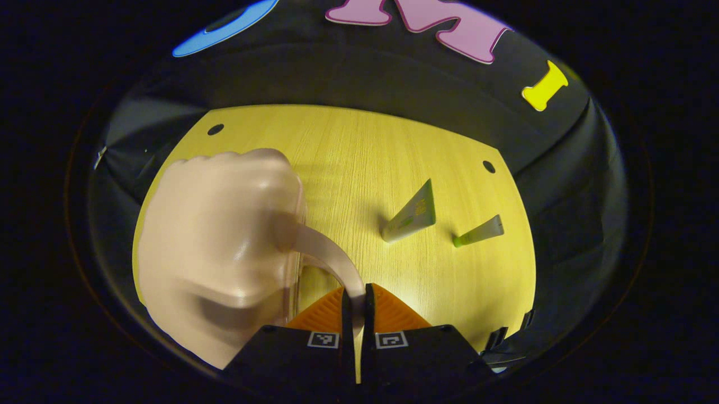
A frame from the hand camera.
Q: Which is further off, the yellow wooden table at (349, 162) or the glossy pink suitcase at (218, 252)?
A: The yellow wooden table.
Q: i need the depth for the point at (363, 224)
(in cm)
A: 32.0 centimeters.
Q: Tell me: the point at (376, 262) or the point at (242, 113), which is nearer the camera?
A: The point at (376, 262).
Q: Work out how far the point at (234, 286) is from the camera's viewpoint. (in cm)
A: 10.3 centimeters.
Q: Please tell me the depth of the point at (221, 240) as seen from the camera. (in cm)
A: 11.3 centimeters.
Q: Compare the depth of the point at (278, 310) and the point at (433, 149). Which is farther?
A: The point at (433, 149).
